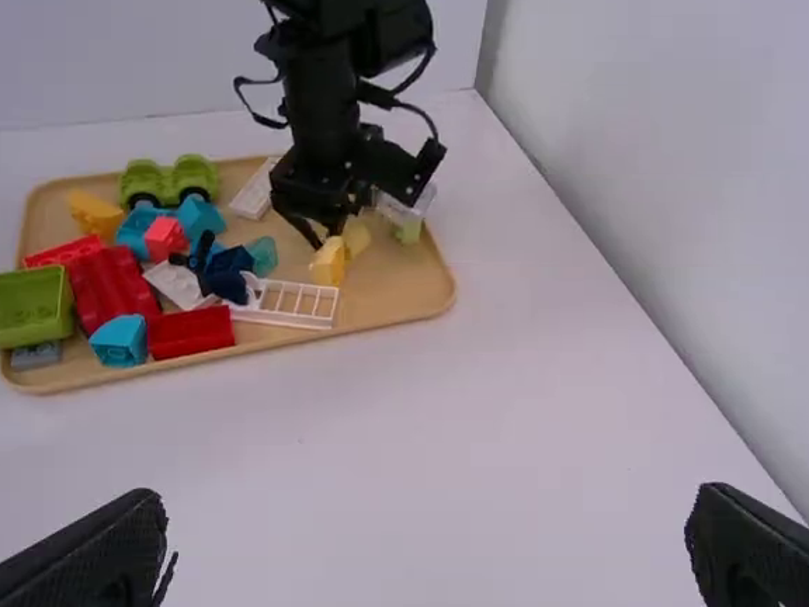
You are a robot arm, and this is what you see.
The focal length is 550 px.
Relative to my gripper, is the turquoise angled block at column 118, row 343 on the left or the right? left
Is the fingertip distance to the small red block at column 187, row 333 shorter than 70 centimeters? yep
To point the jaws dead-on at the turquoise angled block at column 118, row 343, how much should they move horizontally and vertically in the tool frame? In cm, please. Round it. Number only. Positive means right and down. -24, 13
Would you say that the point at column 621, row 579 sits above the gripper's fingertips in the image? nope
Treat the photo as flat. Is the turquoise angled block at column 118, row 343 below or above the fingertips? above
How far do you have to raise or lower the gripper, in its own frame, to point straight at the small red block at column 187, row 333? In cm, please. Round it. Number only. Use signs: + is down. 13
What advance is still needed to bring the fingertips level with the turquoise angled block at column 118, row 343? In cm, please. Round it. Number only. 29
